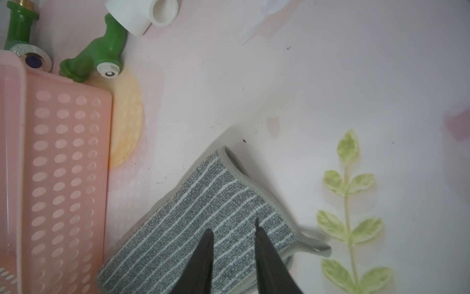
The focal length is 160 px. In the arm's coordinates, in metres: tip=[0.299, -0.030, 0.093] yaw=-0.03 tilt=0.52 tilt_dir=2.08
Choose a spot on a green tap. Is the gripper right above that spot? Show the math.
Green tap: pixel (100, 56)
Where the gripper would land: (253, 199)
Gap right in the image ≈ -0.177 m
Gap up in the image ≈ 0.144 m
Image right, in the arm's axes = (cos(yaw), sin(yaw)) = (cos(-0.03), sin(-0.03)) = (1.000, -0.030)
Image up, in the arm's axes = (-sin(yaw), cos(yaw)) = (0.030, 1.000)
Move = gap right × image right + gap up × image up = -0.177 × (1.000, -0.030) + 0.144 × (0.030, 1.000) = (-0.173, 0.149) m
Target = tip + move = (0.299, -0.030) + (-0.173, 0.149) = (0.126, 0.119) m
Length of the move = √((-0.173)² + 0.149²) = 0.228 m
Lined up (within 0.02 m)? 0.228 ≥ 0.02, so no
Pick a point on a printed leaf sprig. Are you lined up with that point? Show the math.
Printed leaf sprig: pixel (374, 280)
Where the gripper would land: (253, 199)
Gap right in the image ≈ 0.108 m
Gap up in the image ≈ -0.064 m
Image right, in the arm's axes = (cos(yaw), sin(yaw)) = (cos(-0.03), sin(-0.03)) = (1.000, -0.030)
Image up, in the arm's axes = (-sin(yaw), cos(yaw)) = (0.030, 1.000)
Move = gap right × image right + gap up × image up = 0.108 × (1.000, -0.030) + (-0.064) × (0.030, 1.000) = (0.106, -0.067) m
Target = tip + move = (0.299, -0.030) + (0.106, -0.067) = (0.405, -0.097) m
Length of the move = √(0.106² + (-0.067)²) = 0.125 m
Lined up (within 0.02 m)? 0.125 ≥ 0.02, so no
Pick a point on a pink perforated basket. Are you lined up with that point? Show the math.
Pink perforated basket: pixel (56, 112)
Where the gripper would land: (253, 199)
Gap right in the image ≈ -0.190 m
Gap up in the image ≈ 0.078 m
Image right, in the arm's axes = (cos(yaw), sin(yaw)) = (cos(-0.03), sin(-0.03)) = (1.000, -0.030)
Image up, in the arm's axes = (-sin(yaw), cos(yaw)) = (0.030, 1.000)
Move = gap right × image right + gap up × image up = -0.190 × (1.000, -0.030) + 0.078 × (0.030, 1.000) = (-0.188, 0.084) m
Target = tip + move = (0.299, -0.030) + (-0.188, 0.084) = (0.111, 0.054) m
Length of the move = √((-0.188)² + 0.084²) = 0.206 m
Lined up (within 0.02 m)? 0.206 ≥ 0.02, so no
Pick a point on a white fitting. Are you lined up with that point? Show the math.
White fitting: pixel (139, 13)
Where the gripper would land: (253, 199)
Gap right in the image ≈ -0.116 m
Gap up in the image ≈ 0.176 m
Image right, in the arm's axes = (cos(yaw), sin(yaw)) = (cos(-0.03), sin(-0.03)) = (1.000, -0.030)
Image up, in the arm's axes = (-sin(yaw), cos(yaw)) = (0.030, 1.000)
Move = gap right × image right + gap up × image up = -0.116 × (1.000, -0.030) + 0.176 × (0.030, 1.000) = (-0.111, 0.179) m
Target = tip + move = (0.299, -0.030) + (-0.111, 0.179) = (0.188, 0.149) m
Length of the move = √((-0.111)² + 0.179²) = 0.211 m
Lined up (within 0.02 m)? 0.211 ≥ 0.02, so no
